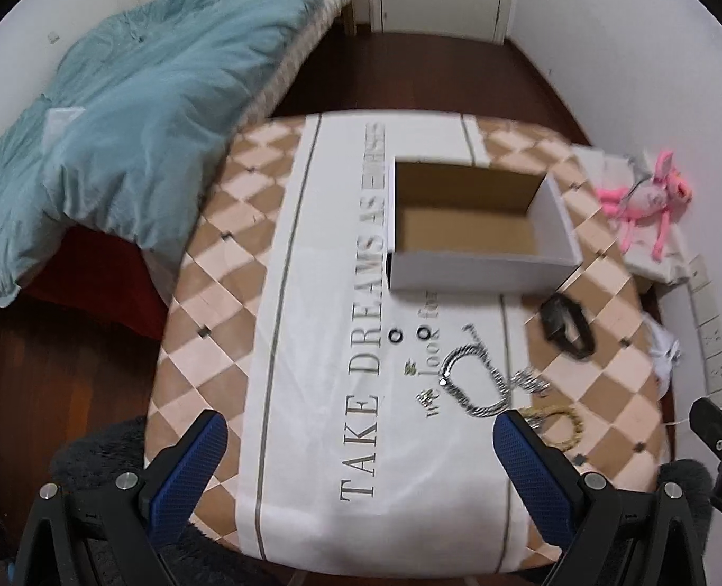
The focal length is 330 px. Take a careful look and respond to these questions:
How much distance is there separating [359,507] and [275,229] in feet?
1.01

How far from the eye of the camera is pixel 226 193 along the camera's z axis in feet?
1.32

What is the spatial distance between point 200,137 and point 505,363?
46.3 centimetres

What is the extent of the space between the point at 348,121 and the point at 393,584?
0.91 m

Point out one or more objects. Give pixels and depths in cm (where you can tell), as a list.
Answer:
- black watch band (567, 326)
- wooden bead bracelet (557, 424)
- silver chain (477, 381)
- teal duvet (118, 117): 28.9 cm

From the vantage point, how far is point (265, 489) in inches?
9.52

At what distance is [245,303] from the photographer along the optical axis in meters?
0.33

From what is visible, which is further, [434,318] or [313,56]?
[313,56]

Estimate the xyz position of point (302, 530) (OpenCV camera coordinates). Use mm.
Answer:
(-51, 205, 224)

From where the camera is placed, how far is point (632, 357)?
0.27m

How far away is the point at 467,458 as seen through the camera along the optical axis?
0.25 metres

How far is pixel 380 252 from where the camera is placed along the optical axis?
345 mm

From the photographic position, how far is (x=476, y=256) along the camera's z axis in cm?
25.6

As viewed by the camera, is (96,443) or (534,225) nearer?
(96,443)

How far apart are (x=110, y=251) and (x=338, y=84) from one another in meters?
1.36

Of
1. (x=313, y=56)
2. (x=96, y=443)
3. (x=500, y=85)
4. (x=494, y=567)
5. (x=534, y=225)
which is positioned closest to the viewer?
(x=494, y=567)

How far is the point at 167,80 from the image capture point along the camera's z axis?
33.0 centimetres

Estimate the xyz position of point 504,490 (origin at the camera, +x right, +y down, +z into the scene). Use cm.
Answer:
(13.0, 17.3, 23.0)
